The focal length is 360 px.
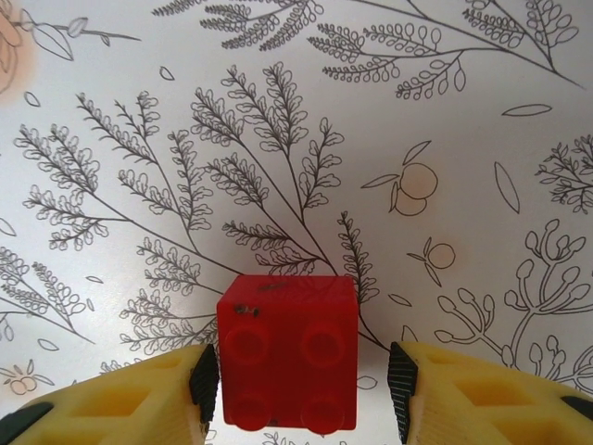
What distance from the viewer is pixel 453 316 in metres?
0.10

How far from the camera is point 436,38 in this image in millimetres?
84

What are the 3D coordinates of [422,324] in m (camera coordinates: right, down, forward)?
(0.033, 0.027, 0.097)

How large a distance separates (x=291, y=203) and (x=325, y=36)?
1.62 inches

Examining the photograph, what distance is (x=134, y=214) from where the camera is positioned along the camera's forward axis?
9.8 cm

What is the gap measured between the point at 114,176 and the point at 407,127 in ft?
0.25

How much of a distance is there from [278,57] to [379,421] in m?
0.10

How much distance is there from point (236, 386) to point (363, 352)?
0.04 m

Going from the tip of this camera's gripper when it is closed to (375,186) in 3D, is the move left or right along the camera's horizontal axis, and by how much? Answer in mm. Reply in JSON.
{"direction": "right", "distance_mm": 18}

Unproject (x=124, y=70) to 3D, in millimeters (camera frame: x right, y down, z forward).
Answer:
(-45, -39, 91)

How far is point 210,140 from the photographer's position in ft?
0.30

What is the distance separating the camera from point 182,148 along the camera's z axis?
0.09 m

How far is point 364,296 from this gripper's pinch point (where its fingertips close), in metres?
0.02

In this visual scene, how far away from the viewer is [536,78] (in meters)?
0.08

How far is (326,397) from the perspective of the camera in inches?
3.22

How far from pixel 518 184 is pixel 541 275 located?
0.98 inches

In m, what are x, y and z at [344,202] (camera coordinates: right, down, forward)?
(0.012, -0.005, 0.093)

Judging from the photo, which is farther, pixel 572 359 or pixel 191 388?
pixel 572 359

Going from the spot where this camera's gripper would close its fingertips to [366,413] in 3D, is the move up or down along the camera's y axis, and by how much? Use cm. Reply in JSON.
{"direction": "down", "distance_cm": 1.9}

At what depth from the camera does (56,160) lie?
97mm

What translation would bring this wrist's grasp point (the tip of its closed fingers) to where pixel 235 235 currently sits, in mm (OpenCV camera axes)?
(-18, -32, 4)

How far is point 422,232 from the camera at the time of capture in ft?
0.30

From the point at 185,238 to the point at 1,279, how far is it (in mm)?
58

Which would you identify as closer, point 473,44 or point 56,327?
point 473,44
